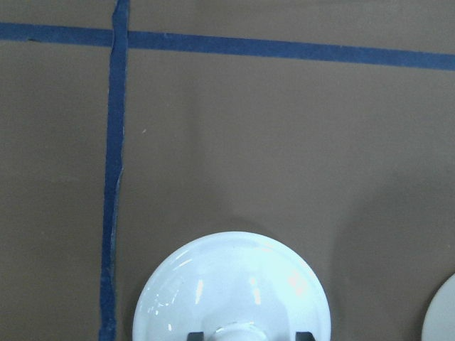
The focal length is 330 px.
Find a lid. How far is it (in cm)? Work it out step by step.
Position in the image: (234, 285)
Edge pixels: (145, 286), (321, 286)
Size in pixels = 321 - 145 = 176 px
Actual size ≈ 10.1 cm
Distance from the camera = focal length * actual size / size in pixels = 330 * 10.1 / 176 = 18.9 cm
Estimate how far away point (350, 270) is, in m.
0.20
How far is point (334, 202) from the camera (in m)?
0.20
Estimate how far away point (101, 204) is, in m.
0.19
